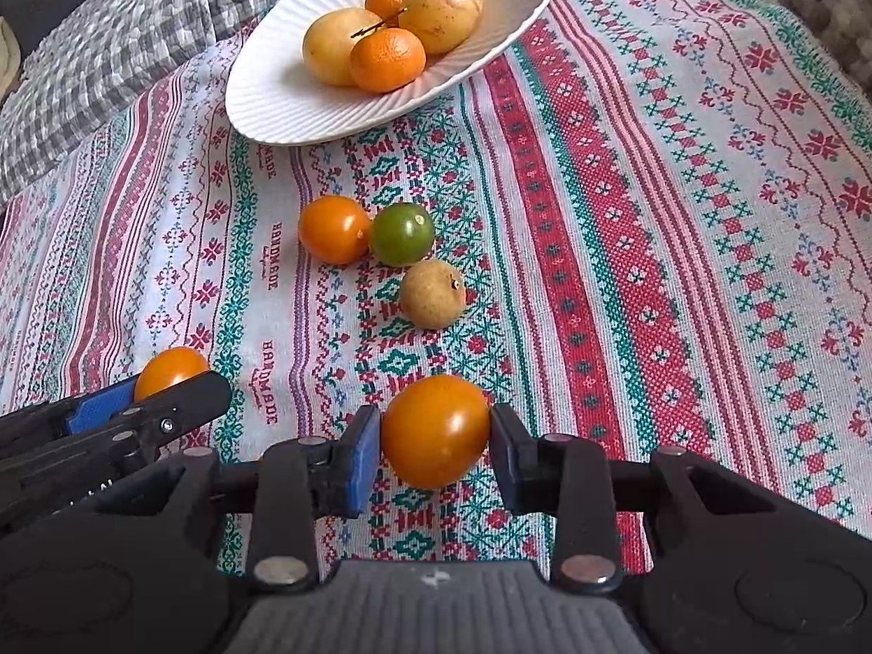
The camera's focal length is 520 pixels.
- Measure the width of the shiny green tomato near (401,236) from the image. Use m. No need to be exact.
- Approximately 0.03 m.
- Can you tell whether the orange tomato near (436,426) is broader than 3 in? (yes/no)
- no
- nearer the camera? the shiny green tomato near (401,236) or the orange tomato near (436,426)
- The orange tomato.
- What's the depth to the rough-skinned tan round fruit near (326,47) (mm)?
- The depth is 255 mm.
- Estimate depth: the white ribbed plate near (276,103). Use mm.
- Somewhere near 276 mm.
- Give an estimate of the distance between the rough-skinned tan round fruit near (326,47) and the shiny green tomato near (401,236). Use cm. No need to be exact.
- It comes to 13 cm.
